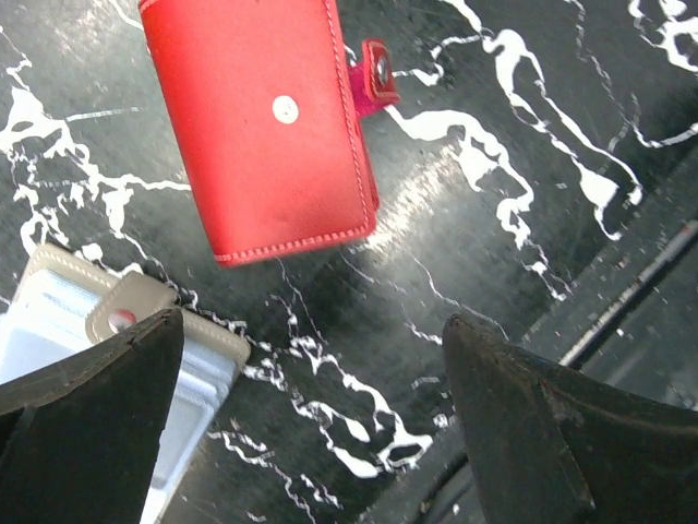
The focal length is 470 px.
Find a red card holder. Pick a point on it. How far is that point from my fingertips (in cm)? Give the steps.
Where the fingertips would meet: pixel (311, 322), depth ~ 14.9 cm
Red card holder: pixel (267, 97), depth ~ 17.2 cm
Ahead = object depth - fingertip depth = 17.2 - 14.9 = 2.3 cm
Right of the fingertips ~ -1.6 cm
Down from the fingertips ~ -7.9 cm
Distance = sqrt(ahead**2 + right**2 + down**2) = sqrt(2.3**2 + (-1.6)**2 + (-7.9)**2) = 8.4 cm
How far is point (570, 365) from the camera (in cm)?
24.2
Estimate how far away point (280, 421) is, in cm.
23.1
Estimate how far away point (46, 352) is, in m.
0.194
